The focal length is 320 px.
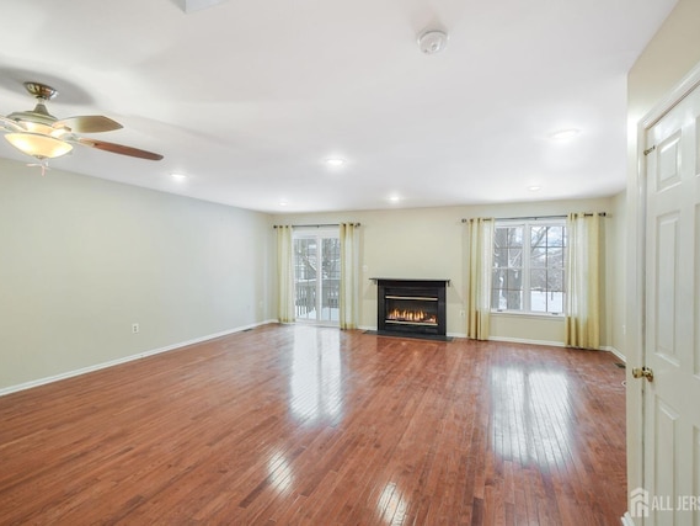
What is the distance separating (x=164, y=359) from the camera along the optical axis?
16.0ft

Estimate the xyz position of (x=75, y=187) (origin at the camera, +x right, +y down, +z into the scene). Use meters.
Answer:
(-3.48, -0.96, 4.28)

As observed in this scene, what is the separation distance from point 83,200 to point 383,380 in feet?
14.7

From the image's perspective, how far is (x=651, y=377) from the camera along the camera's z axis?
1419 millimetres

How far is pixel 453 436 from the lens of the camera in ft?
8.57

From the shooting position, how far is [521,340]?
5574mm

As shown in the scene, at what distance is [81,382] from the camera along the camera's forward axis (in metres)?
3.99

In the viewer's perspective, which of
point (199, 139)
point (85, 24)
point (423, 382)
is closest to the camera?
point (85, 24)

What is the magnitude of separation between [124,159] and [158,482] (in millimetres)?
3106

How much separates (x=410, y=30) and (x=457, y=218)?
4967 millimetres

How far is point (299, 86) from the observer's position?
195 cm

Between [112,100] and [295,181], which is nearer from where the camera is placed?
[112,100]

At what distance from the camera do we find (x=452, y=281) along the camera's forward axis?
240 inches

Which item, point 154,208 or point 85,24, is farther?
point 154,208

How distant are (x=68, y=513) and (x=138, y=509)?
0.38 metres

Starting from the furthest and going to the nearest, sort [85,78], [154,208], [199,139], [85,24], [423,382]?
1. [154,208]
2. [423,382]
3. [199,139]
4. [85,78]
5. [85,24]

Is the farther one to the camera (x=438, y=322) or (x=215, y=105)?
(x=438, y=322)

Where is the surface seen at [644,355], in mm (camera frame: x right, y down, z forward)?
(1444, 452, 1493)

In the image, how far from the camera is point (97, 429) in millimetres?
2879

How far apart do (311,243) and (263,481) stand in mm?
5724

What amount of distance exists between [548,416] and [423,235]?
3.98 metres

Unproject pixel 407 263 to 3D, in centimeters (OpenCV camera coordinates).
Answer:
(120, 0, 648)

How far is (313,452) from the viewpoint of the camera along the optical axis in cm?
243
